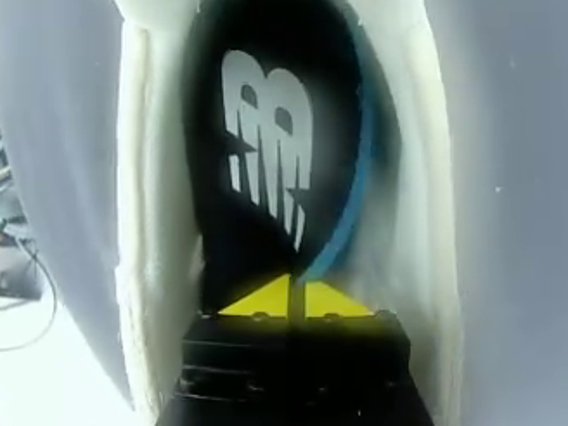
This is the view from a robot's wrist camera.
how far is the surface at [523, 248] from the surface at [21, 329] in real life
A) 26.0 inches B) 49.5 inches

B

how far is the surface at [125, 179] from the surface at [544, 258] in real life
A) 15.8 inches B) 7.5 inches C) 10.9 inches

B

how far is the surface at [473, 196] from the surface at [532, 194] in real life
A) 1.3 inches B) 2.7 inches

A

